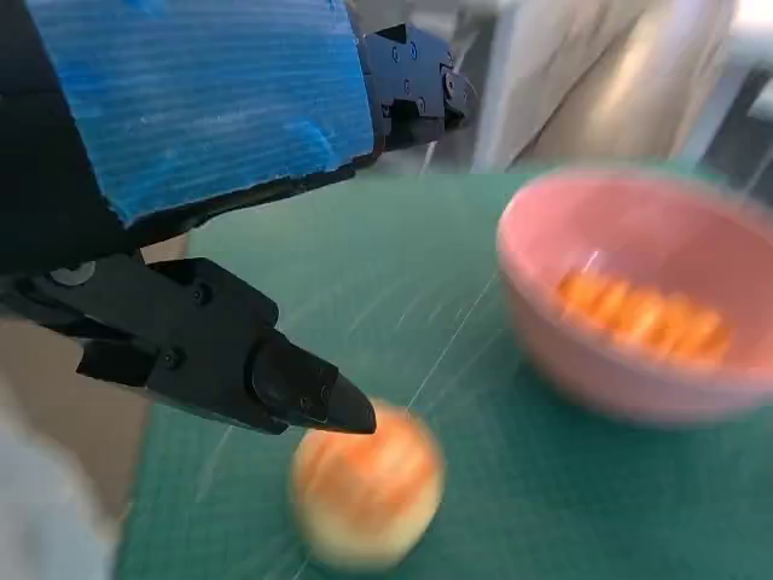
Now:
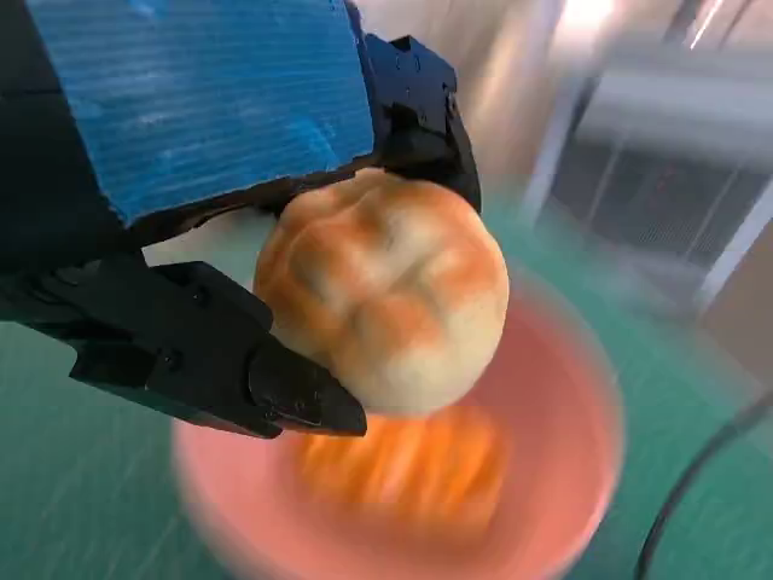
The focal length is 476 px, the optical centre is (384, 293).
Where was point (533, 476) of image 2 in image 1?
[748, 347]
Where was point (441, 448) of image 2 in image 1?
[674, 313]
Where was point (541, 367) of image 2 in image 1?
[755, 271]
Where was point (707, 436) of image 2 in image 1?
out of view
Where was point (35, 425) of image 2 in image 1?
[314, 280]
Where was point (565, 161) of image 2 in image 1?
[712, 145]
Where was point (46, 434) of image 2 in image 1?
[323, 287]
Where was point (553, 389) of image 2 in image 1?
[768, 286]
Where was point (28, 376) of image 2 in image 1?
[299, 247]
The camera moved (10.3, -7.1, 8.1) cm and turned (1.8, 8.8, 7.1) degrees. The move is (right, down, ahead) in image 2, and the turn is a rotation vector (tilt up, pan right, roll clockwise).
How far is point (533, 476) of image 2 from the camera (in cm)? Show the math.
Match in image 1: (748, 347)
Lens distortion: small
With the camera's turn undone = (748, 347) rotated by (-1.8, -8.8, -7.1) degrees = (649, 319)
Disparity in y = 319 - 476 = -157 px
Pixels from centre = 319 - 293 = 26 px
Depth = (focal length × move down - pixels from centre × move ahead) / disparity = (476 × (-7.1) - 26 × 8.1) / (-157) = (-3379.6 - 210.6) / (-157) = -3590.2 / (-157) = 22.9 cm
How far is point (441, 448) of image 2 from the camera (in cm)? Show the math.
Match in image 1: (674, 313)
Lens distortion: small
With the camera's turn undone = (674, 313) rotated by (-1.8, -8.8, -7.1) degrees = (583, 297)
Disparity in y = 297 - 448 = -151 px
Pixels from centre = 297 - 293 = 4 px
Depth = (focal length × move down - pixels from centre × move ahead) / disparity = (476 × (-7.1) - 4 × 8.1) / (-151) = (-3379.6 - 32.4) / (-151) = -3412 / (-151) = 22.6 cm
